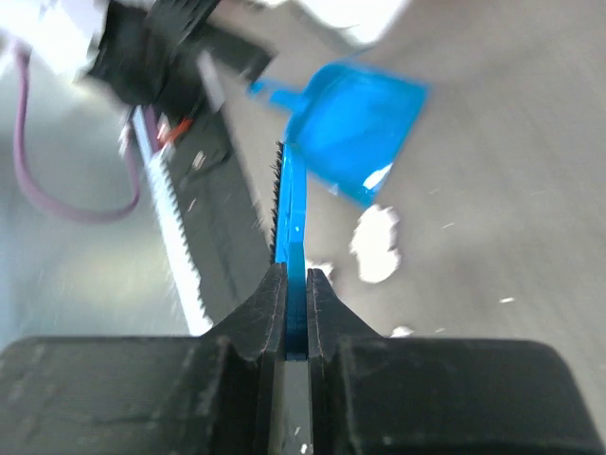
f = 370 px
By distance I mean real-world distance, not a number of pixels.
As the crow flies, the spot at (220, 326) to the spot at (507, 297) is 30.1cm.
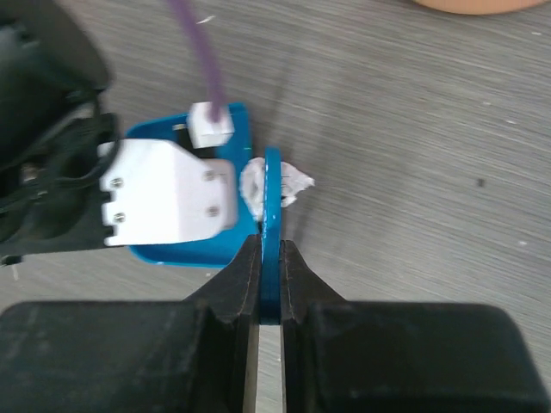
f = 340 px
As the crow flies, the spot at (206, 230) to the spot at (147, 212) is 3.2cm.
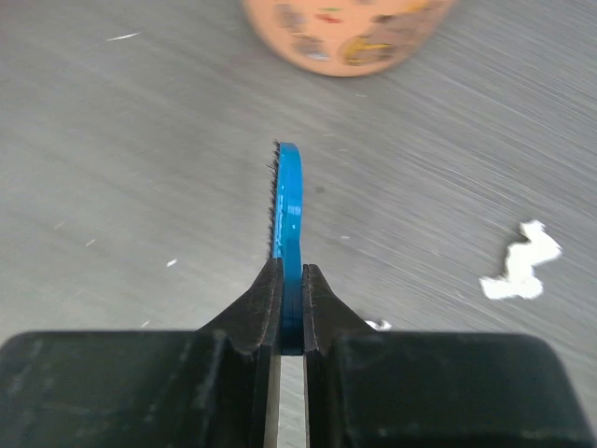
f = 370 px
As the crow flies, the spot at (66, 390) to the spot at (190, 174) is 35.0cm.
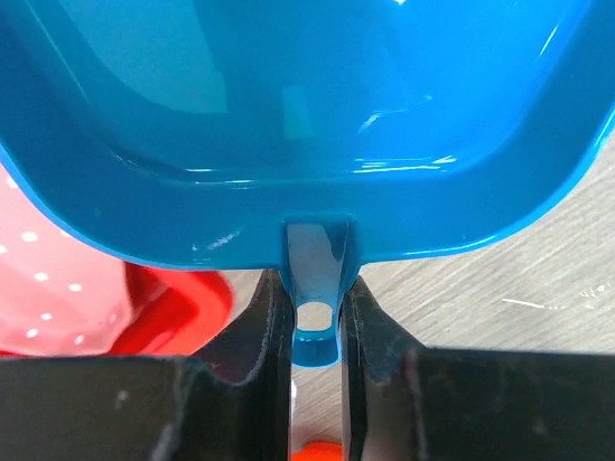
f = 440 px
As the crow flies, the spot at (2, 3) to the spot at (249, 17) is 4.3cm.
